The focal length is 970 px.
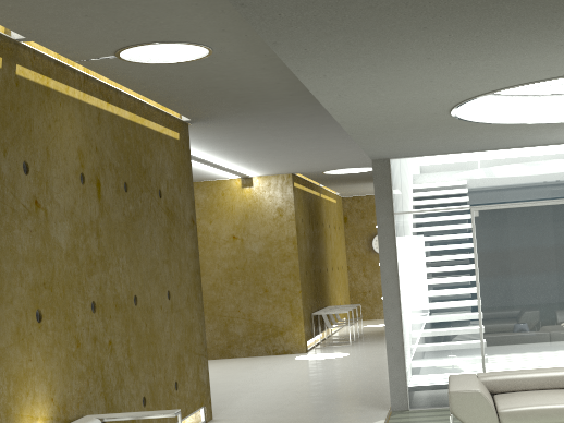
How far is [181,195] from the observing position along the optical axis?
10406mm

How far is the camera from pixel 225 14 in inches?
252

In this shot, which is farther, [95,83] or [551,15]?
[95,83]

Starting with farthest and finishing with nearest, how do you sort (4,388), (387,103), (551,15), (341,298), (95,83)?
1. (341,298)
2. (95,83)
3. (387,103)
4. (4,388)
5. (551,15)

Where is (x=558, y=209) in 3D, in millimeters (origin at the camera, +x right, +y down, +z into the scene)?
(2888, -24, 9941)

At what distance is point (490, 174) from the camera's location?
33.2 ft

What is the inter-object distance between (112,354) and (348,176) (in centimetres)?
1179

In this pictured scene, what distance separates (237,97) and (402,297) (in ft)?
8.95

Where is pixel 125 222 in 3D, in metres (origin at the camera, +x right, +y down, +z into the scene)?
(-1.35, 0.11, 8.59)

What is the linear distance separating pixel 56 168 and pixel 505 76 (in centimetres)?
333

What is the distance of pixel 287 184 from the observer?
17.8 metres

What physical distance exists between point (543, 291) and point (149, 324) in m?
4.08

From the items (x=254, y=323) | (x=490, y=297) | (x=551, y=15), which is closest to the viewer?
(x=551, y=15)

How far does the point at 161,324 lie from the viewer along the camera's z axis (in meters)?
9.31

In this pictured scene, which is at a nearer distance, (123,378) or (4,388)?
(4,388)

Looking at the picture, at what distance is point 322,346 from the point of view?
18769 millimetres

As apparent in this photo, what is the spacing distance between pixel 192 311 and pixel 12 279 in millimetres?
4161

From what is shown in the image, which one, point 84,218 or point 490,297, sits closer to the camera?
point 84,218

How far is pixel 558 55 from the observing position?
5.29 metres

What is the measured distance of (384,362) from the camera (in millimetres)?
14948

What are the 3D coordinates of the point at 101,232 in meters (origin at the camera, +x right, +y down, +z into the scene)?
(-1.45, 0.18, 7.99)

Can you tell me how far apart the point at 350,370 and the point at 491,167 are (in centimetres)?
522

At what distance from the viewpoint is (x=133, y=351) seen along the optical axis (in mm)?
8442
